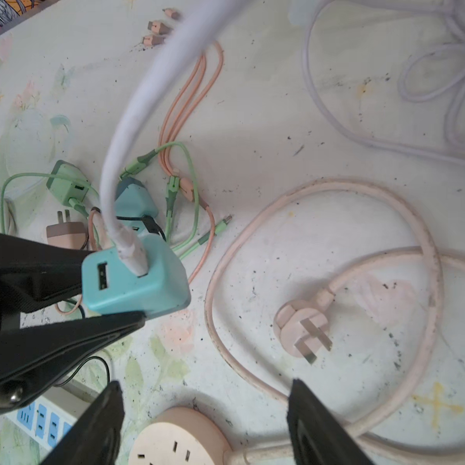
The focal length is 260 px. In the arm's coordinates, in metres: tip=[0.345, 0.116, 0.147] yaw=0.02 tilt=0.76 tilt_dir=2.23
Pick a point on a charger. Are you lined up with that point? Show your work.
Charger: at (138, 282)
Going straight down, the gripper lands at: (275, 337)
Offset right in the picture ≈ -0.029 m
Offset up in the picture ≈ 0.038 m
Picture right, in the arm's axes = (cos(yaw), sin(yaw)) = (cos(0.02), sin(0.02)) = (1.000, 0.020)
Picture up, in the arm's axes = (-sin(yaw), cos(yaw)) = (-0.020, 1.000)
Move = offset right · picture right + offset up · picture up = -0.029 · (1.000, 0.020) + 0.038 · (-0.020, 1.000) = (-0.030, 0.037) m
New position = tip + move = (0.345, 0.116) + (-0.030, 0.037) = (0.315, 0.153) m
Length of the move = √((-0.030)² + 0.037²) = 0.048 m
Lined up (within 0.02 m)? 0.048 ≥ 0.02, so no
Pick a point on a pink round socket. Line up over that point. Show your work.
Pink round socket: at (178, 439)
Going straight down, the gripper lands at: (275, 337)
Offset right in the picture ≈ -0.084 m
Offset up in the picture ≈ -0.084 m
Picture right, in the arm's axes = (cos(yaw), sin(yaw)) = (cos(0.02), sin(0.02)) = (1.000, 0.020)
Picture up, in the arm's axes = (-sin(yaw), cos(yaw)) = (-0.020, 1.000)
Move = offset right · picture right + offset up · picture up = -0.084 · (1.000, 0.020) + (-0.084) · (-0.020, 1.000) = (-0.082, -0.086) m
New position = tip + move = (0.345, 0.116) + (-0.082, -0.086) = (0.263, 0.030) m
Length of the move = √((-0.082)² + (-0.086)²) = 0.119 m
Lined up already (within 0.02 m)? 0.119 ≥ 0.02, so no
